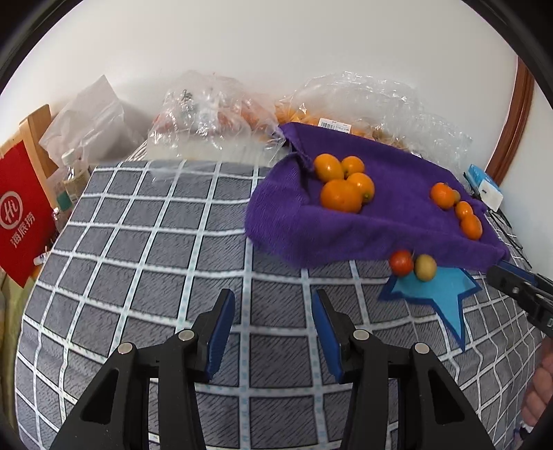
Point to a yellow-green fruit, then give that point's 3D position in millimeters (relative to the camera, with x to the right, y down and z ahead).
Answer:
(425, 267), at (136, 24, 153)

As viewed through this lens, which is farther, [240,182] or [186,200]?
[240,182]

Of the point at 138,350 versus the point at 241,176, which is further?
the point at 241,176

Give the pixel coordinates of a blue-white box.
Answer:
(486, 187)

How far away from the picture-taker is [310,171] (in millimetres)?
214

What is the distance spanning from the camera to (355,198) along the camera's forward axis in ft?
0.59

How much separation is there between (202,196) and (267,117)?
162 millimetres

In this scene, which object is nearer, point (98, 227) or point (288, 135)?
point (98, 227)

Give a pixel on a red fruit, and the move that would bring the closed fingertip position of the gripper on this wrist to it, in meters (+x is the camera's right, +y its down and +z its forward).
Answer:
(402, 262), offset (0.108, -0.016, 0.023)

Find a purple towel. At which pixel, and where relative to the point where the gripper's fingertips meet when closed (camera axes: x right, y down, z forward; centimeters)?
(363,222), offset (6.7, -4.8, 1.7)

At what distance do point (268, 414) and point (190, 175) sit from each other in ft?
0.73

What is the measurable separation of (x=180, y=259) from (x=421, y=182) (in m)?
0.37

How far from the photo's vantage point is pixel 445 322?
13.4 cm

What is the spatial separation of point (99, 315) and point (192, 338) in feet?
0.32

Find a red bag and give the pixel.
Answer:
(21, 215)

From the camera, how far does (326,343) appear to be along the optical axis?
83 millimetres

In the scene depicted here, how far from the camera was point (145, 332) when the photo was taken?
0.11 meters

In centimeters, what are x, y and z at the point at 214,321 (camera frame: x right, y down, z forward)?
(-2.6, 3.5, 8.5)

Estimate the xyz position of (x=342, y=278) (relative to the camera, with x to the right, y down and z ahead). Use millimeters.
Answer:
(54, 30, 157)

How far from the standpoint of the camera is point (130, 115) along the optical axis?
37.7 centimetres

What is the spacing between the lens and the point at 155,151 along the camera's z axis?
0.21m

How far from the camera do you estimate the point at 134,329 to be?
10.8cm
